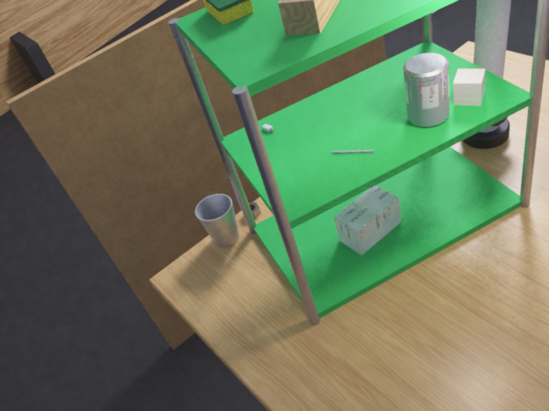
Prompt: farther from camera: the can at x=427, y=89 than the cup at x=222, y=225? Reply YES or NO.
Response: NO

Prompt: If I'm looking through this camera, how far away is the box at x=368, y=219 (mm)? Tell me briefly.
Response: 1088 mm from the camera.

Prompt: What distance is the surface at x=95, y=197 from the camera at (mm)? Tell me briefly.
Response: The camera is 1475 mm from the surface at x=95, y=197.

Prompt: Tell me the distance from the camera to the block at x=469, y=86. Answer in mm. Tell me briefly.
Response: Looks like 954 mm.

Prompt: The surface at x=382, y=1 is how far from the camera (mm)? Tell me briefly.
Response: 786 mm from the camera.

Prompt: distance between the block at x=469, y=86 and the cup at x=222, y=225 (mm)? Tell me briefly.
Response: approx 579 mm

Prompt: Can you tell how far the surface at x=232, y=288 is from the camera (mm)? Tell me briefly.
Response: 1163 mm, roughly.

